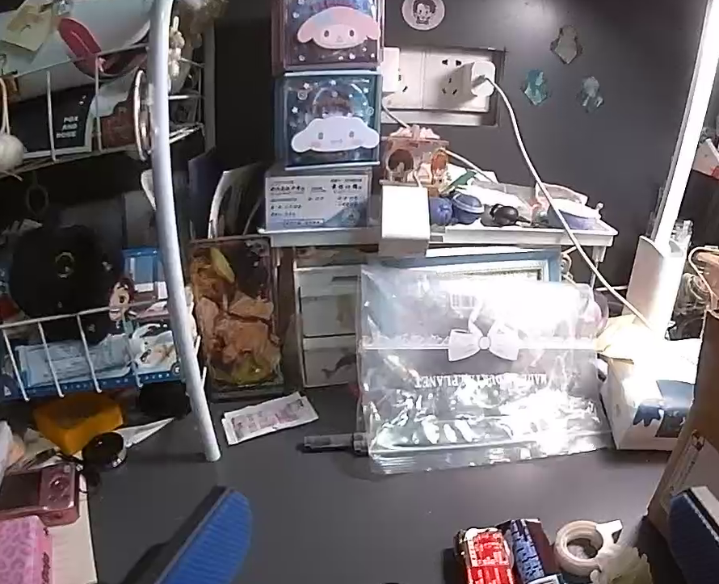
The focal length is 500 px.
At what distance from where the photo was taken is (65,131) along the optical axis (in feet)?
0.942

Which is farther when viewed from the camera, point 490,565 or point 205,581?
point 490,565

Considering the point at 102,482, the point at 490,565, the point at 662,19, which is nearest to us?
the point at 490,565

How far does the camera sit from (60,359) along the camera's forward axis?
13.57 inches

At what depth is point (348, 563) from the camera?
0.293 m

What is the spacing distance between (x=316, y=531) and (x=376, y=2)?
0.428 m

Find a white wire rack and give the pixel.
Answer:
(170,202)

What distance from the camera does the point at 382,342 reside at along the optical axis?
40.0 cm

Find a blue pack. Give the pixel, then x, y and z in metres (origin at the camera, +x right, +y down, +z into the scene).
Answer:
[538, 574], at (0.104, 0.174, 0.254)

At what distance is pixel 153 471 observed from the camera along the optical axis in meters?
0.377

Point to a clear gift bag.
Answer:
[479, 364]

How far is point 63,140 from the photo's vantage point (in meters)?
0.288

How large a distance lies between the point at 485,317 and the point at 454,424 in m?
0.098

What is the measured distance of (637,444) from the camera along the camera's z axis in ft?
1.186

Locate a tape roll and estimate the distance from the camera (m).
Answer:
(584,545), 0.286 m

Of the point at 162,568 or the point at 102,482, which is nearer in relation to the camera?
the point at 162,568

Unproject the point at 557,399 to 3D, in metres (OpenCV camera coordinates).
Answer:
(0.176, 0.096, 0.410)

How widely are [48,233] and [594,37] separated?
2.106ft

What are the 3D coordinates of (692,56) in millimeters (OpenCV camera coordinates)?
(457, -364, 542)

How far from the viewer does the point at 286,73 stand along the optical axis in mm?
392

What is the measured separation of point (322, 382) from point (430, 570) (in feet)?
0.766
